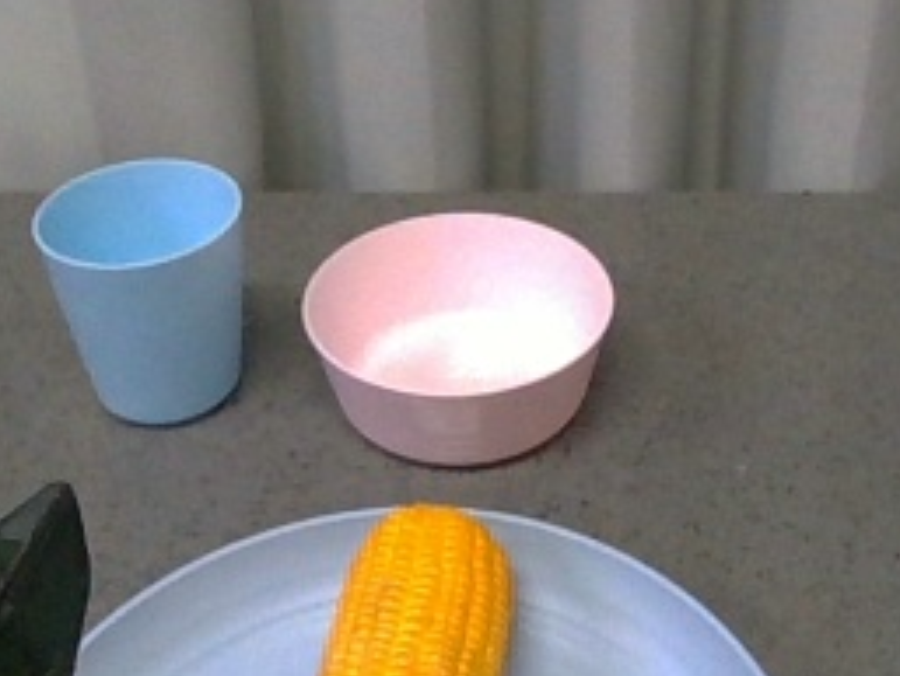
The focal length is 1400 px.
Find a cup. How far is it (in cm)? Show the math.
Pixel: (162, 355)
Endpoints: (138, 162), (138, 422)
Size in pixels = 422 - 162 = 260 px
Real size ≈ 10.3 cm
Depth = focal length · real size / size in pixels = 1400 · 10.3 / 260 = 55.5 cm
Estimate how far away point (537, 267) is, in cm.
58.6
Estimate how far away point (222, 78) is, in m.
0.693
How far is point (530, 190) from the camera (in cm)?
74.4
